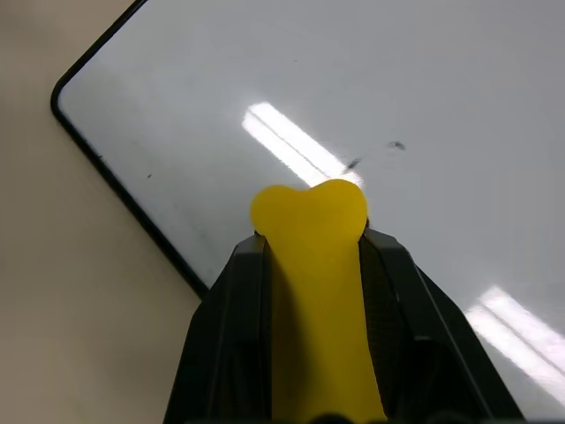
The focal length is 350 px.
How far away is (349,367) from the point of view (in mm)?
84

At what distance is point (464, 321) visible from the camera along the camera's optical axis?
0.065 metres

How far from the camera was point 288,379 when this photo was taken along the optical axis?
0.085m

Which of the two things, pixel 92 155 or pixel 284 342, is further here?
pixel 92 155

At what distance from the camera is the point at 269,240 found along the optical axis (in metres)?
0.094

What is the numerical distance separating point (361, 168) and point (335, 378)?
0.070 m

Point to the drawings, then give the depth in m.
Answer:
(399, 145), 0.122 m

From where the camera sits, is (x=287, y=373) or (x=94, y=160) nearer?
(x=287, y=373)

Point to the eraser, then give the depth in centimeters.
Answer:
(313, 291), 8.9 centimeters

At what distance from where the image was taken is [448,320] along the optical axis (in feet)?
0.210

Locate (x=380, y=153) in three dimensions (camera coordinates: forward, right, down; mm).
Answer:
(123, 36, -21)

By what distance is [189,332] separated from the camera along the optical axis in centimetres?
6.5

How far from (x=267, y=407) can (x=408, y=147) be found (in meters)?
0.094

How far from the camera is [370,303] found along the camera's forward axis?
8.2 cm

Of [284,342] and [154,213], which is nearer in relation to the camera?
[284,342]

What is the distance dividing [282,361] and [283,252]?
27mm

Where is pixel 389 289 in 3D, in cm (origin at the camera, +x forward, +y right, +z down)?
(6.9, 2.2, 1.5)

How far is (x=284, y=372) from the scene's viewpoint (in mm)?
85

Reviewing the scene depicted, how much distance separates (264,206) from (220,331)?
0.137 feet
